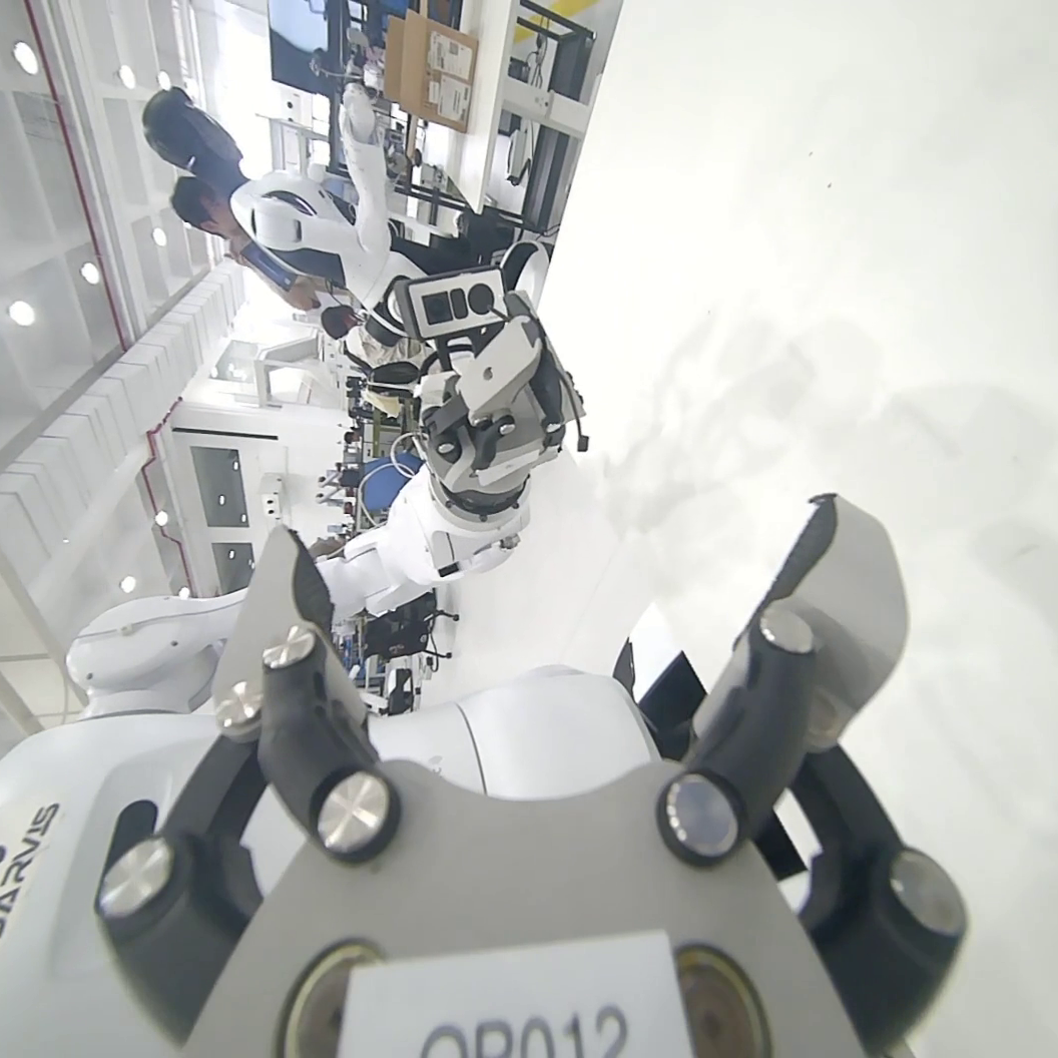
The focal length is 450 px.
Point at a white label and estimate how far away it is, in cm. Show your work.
Pixel: (604, 997)
Edge pixels: (348, 994), (678, 994)
Size in the image = 678 - 348 = 330 px
Actual size ≈ 3.2 cm
Distance from the camera = focal length · actual size / size in the image = 450 · 3.2 / 330 = 4.4 cm
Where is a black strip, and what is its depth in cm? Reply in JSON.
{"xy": [172, 428], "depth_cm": 462.5}
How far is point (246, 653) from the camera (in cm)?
8.5
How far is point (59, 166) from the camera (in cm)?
345.6
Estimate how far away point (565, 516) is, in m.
2.14
